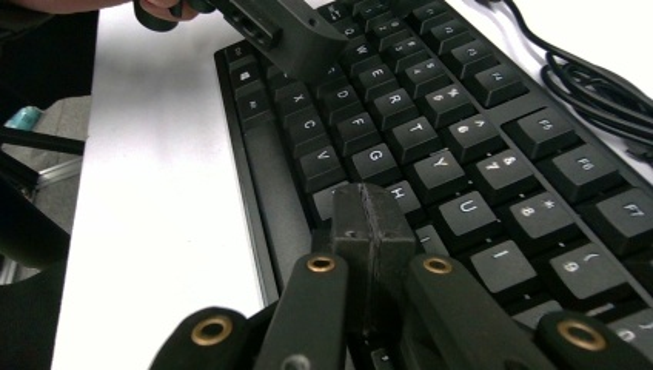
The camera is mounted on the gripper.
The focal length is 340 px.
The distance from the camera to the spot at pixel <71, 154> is 47.2 in.
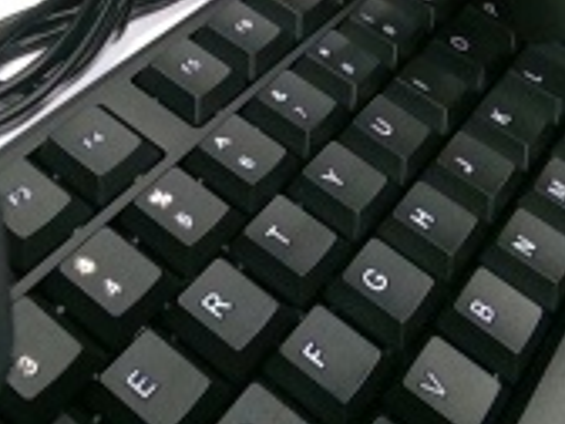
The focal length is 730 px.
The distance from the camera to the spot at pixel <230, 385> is 4.9 in.
